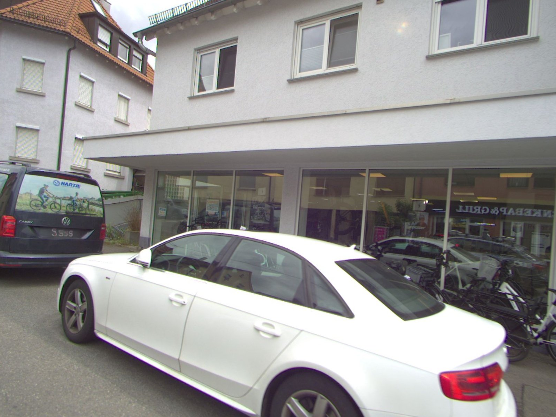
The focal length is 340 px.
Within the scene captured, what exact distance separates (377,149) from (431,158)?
1097mm

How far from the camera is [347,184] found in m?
11.3

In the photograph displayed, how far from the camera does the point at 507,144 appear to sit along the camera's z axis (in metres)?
4.34

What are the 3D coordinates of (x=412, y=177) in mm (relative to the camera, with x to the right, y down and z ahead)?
(3417, -753, 8689)

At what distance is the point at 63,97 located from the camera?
16.3m

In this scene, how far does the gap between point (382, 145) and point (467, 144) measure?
1.08 metres

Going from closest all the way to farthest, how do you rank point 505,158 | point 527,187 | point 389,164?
point 505,158
point 389,164
point 527,187

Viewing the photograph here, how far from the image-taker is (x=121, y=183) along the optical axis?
1991 centimetres

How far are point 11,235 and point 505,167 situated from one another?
297 inches

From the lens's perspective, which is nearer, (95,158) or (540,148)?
(540,148)

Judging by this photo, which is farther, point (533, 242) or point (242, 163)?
point (533, 242)

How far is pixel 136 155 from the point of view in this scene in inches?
315

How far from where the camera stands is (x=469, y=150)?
4915 millimetres

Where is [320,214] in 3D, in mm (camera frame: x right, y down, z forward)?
(2564, 373, 20689)

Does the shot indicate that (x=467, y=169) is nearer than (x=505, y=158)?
No

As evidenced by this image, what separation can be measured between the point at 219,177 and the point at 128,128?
438 inches

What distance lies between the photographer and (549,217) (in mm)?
9271

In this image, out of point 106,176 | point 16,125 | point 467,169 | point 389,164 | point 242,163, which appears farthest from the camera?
point 106,176

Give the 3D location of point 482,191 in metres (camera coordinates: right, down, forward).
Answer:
(6.09, -0.49, 10.12)

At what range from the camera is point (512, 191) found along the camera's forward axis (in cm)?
976

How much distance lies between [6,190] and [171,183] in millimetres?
13217

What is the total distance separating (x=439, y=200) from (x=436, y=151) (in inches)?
389

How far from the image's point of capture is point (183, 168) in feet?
30.2
